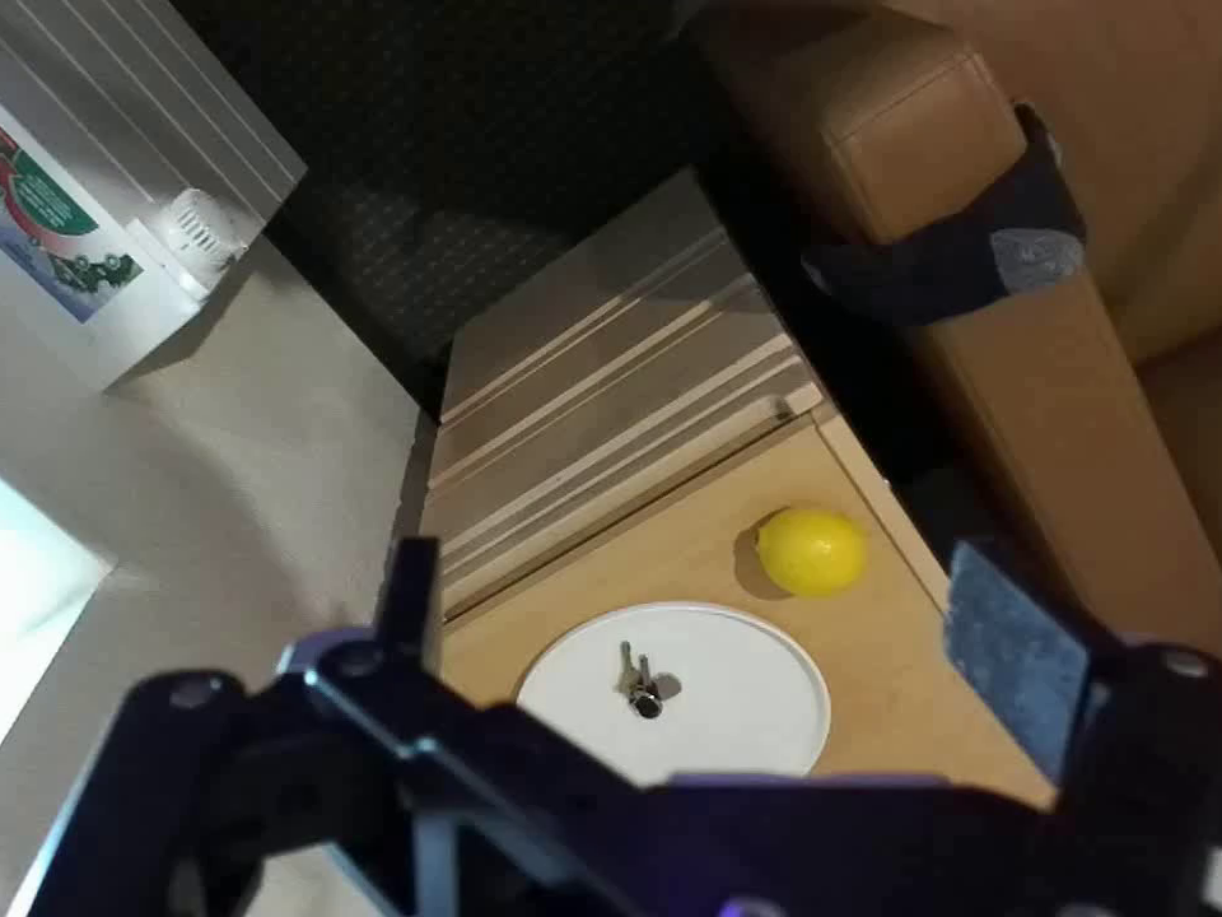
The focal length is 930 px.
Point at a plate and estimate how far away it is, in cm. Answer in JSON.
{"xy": [749, 689], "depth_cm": 78.4}
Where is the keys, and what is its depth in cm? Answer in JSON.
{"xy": [640, 685], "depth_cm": 76.8}
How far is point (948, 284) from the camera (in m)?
0.62
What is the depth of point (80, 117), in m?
0.77
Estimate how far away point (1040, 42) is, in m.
0.82
